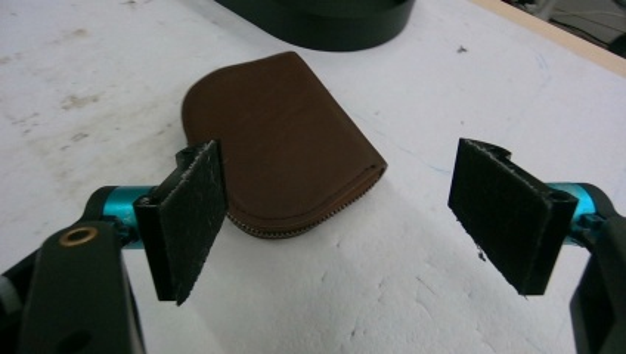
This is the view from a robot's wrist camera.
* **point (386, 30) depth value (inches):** 9.9
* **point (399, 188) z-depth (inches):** 7.4
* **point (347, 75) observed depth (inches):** 9.4
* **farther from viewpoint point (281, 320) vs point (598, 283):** point (281, 320)
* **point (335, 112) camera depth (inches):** 6.9
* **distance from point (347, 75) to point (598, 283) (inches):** 8.0
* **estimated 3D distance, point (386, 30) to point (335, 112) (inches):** 4.8
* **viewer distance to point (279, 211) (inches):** 5.7
